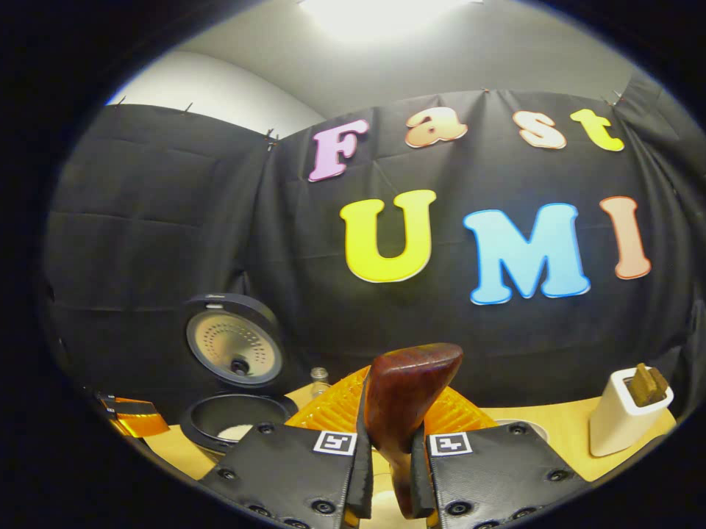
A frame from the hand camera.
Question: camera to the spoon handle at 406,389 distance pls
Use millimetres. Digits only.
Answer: 63

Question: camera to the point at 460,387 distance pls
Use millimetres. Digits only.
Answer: 554

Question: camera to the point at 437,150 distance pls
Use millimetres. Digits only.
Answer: 687

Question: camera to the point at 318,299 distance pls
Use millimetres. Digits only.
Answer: 831

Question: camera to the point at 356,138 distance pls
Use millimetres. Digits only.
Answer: 864

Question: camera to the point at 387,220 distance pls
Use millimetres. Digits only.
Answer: 734

